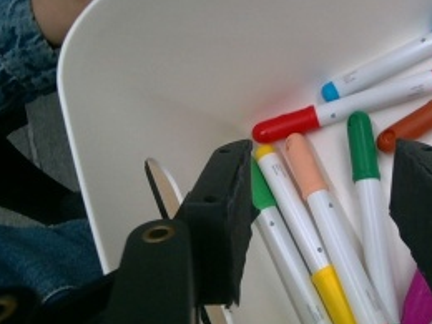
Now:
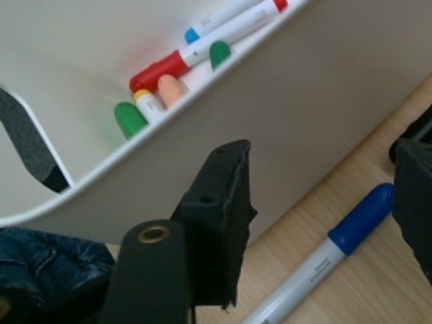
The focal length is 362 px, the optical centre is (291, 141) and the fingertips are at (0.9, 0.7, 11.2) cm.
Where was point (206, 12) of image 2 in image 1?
[352, 68]
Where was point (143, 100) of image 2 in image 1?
[268, 161]
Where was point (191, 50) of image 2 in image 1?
[329, 110]
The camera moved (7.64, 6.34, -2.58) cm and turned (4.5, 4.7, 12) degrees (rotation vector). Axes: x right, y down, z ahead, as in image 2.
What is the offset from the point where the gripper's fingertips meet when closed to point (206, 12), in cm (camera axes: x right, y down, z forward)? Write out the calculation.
In image 1: (352, 68)
Lens distortion: small
Without the rotation = (352, 68) rotated by (-4.5, -4.7, -12) degrees = (308, 90)
Shift in x = 308 - 206 = 102 px
Pixels from centre = 308 - 291 = 17 px
Depth = (focal length * move right - pixels from centre * move ahead) / shift = (362 * 7.64 - 17 * (-2.58)) / 102 = (2765.68 - (-43.86)) / 102 = 2809.54 / 102 = 27.5 cm
Right of the camera = (x - centre x) * depth / focal length = (206 - 291) * 27.5 / 362 = -6.5 cm
Down from the camera = (y - centre y) * depth / focal length = (12 - 141) * 27.5 / 362 = -9.8 cm
From the fingertips = (right, down, depth) - fingertips = (-6.5, -9.8, 27.5) - (0.9, 0.7, 11.2) = (-7.4, -10.5, 16.3) cm
Between the fingers? no
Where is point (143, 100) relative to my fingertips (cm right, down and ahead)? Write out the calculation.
In image 1: (268, 161)
Lens distortion: small
Without the rotation = (268, 161) rotated by (-4.5, -4.7, -12) degrees = (246, 197)
Shift in x = 246 - 143 = 103 px
Pixels from centre = 246 - 291 = -45 px
Depth = (focal length * move right - pixels from centre * move ahead) / shift = (362 * 7.64 - (-45) * (-2.58)) / 103 = (2765.68 - 116.1) / 103 = 2649.58 / 103 = 25.7 cm
Right of the camera = (x - centre x) * depth / focal length = (143 - 291) * 25.7 / 362 = -10.5 cm
Down from the camera = (y - centre y) * depth / focal length = (100 - 141) * 25.7 / 362 = -2.9 cm
From the fingertips = (right, down, depth) - fingertips = (-10.5, -2.9, 25.7) - (0.9, 0.7, 11.2) = (-11.4, -3.6, 14.5) cm
Between the fingers? no
